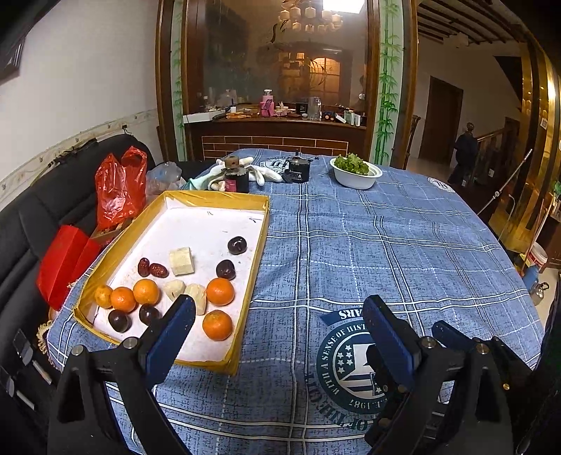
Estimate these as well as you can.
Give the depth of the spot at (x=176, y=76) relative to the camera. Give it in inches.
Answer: 44.9 in.
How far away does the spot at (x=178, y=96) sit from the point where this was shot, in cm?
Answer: 124.2 cm.
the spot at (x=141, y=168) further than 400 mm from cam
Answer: Yes.
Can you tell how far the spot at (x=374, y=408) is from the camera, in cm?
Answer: 14.3 cm.
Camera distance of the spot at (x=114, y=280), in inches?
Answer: 10.0 in.
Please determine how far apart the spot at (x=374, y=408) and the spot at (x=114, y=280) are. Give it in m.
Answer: 0.376 m.
